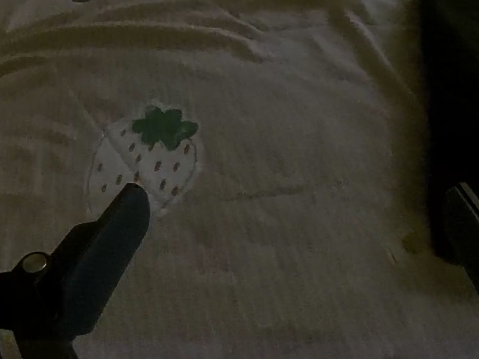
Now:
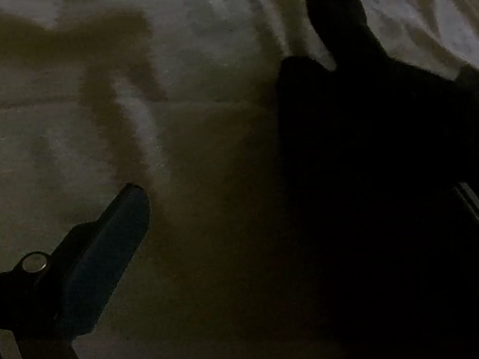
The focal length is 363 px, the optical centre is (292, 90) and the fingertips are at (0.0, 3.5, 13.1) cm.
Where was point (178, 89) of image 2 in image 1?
[379, 19]
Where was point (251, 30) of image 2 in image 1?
out of view
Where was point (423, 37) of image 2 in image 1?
out of view
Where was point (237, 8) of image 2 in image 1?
out of view
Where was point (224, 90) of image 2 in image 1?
[401, 20]
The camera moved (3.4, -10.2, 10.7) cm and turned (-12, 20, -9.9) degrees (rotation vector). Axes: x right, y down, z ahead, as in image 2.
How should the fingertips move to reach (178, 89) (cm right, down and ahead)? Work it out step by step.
In image 1: (379, 19)
Lens distortion: small
Corrected for the turn = (379, 19) rotated by (12, -20, 9.9) degrees = (270, -56)
Shift in y = -56 - 89 = -145 px
Pixels from centre = -56 - 90 = -146 px
Depth = (focal length * move down - pixels from centre * move ahead) / shift = (363 * (-10.2) - (-146) * 10.7) / (-145) = (-3702.6 - (-1562.2)) / (-145) = -2140.4 / (-145) = 14.8 cm
Right of the camera ~ -4.8 cm
Down from the camera ~ 0.0 cm
From the fingertips = (right, down, depth) - fingertips = (-4.8, 0.0, 14.8) - (0.0, 3.5, 13.1) = (-4.8, -3.5, 1.7) cm
Would closing now pinch that exact spot? no
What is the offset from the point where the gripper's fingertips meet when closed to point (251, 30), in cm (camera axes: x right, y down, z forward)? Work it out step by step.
In image 1: out of view, so can't triangulate
Depth by eye ~ 16.9 cm
Right of the camera = (x - centre x) * depth / focal length = (251 - 292) * 16.9 / 363 = -1.9 cm
Down from the camera = (y - centre y) * depth / focal length = (30 - 90) * 16.9 / 363 = -2.8 cm
From the fingertips = (right, down, depth) - fingertips = (-1.9, -2.8, 16.9) - (0.0, 3.5, 13.1) = (-1.9, -6.3, 3.8) cm
Would closing now pinch that exact spot? no
